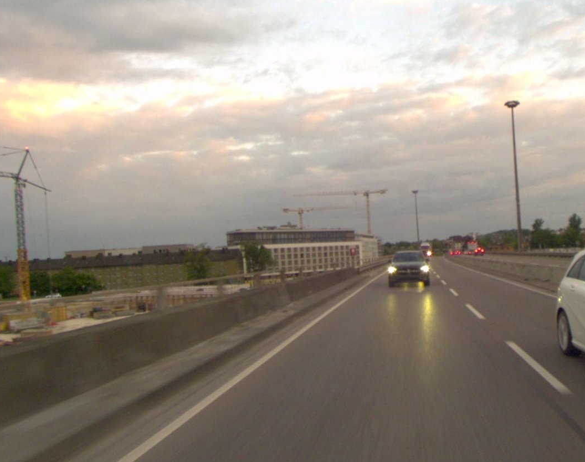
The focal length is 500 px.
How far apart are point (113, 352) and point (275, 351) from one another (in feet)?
10.7

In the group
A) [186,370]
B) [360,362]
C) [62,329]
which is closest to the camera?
[186,370]

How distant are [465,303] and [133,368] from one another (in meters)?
10.6

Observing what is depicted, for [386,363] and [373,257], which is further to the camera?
[373,257]

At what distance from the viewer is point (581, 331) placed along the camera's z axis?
218 inches

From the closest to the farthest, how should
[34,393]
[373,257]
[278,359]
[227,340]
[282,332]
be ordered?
1. [34,393]
2. [278,359]
3. [227,340]
4. [282,332]
5. [373,257]

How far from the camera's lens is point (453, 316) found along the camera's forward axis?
11.9m

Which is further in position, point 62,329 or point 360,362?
point 62,329

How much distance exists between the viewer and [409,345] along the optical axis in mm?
8629

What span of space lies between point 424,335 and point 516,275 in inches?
711

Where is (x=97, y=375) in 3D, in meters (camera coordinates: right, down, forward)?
(-2.02, 1.58, 5.98)

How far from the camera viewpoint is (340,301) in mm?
17393

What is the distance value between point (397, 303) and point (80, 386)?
11.0m

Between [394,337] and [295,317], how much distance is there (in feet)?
10.1

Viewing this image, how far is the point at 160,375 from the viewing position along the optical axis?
683 centimetres

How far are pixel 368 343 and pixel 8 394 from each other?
5573 mm

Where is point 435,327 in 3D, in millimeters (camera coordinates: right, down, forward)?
(3054, 2062, 10261)

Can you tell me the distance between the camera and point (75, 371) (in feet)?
18.7

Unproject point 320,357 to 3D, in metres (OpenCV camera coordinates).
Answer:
(0.51, 2.06, 8.20)

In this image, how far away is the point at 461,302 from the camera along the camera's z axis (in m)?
14.8

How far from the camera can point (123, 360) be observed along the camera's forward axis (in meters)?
6.46

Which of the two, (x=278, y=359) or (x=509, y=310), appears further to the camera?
(x=509, y=310)

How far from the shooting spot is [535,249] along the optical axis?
2340 inches
